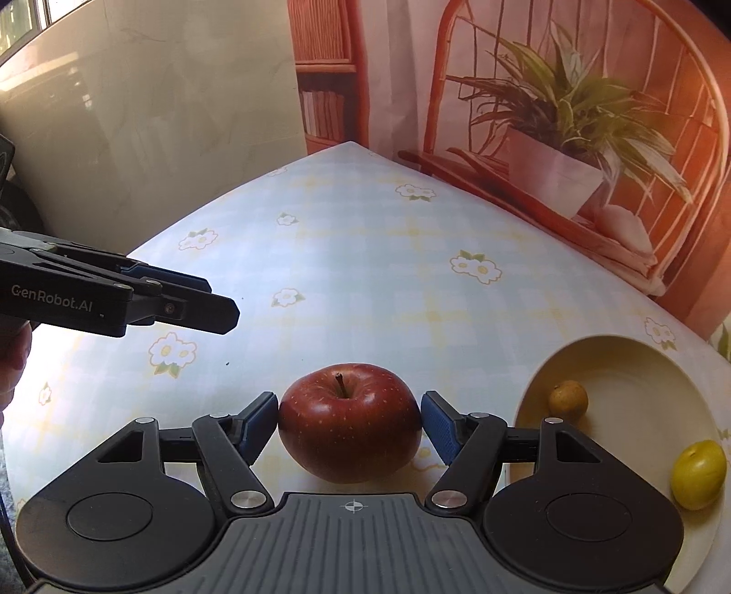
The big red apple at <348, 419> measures 54 mm across.
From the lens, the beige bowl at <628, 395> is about 182 mm away.
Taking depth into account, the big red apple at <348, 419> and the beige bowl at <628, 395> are 214 mm apart.
